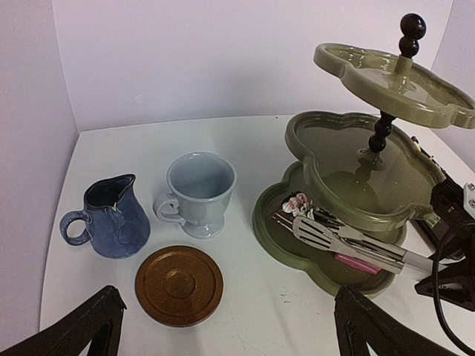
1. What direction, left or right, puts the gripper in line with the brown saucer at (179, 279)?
Left
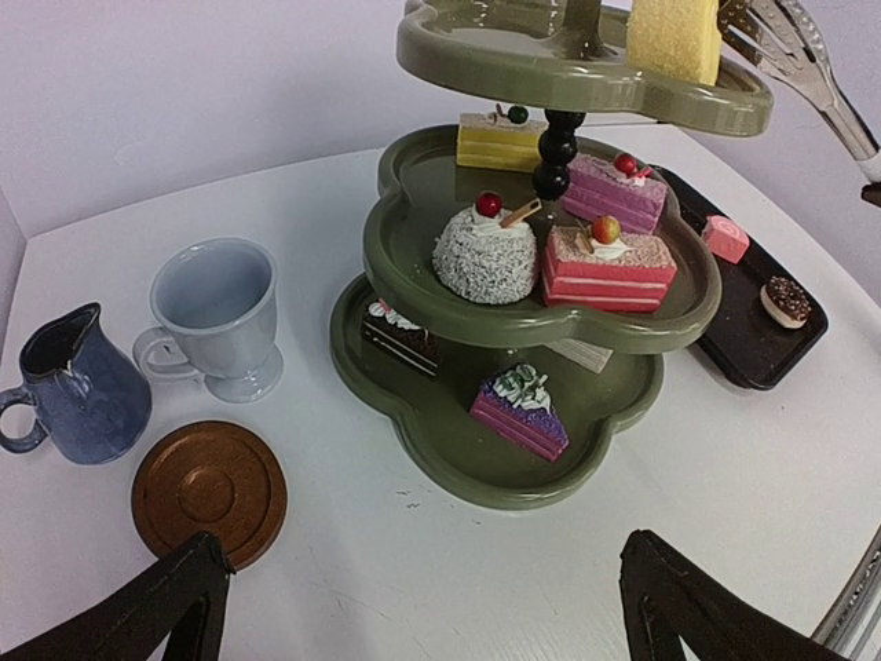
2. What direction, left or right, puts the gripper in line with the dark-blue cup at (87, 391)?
Left
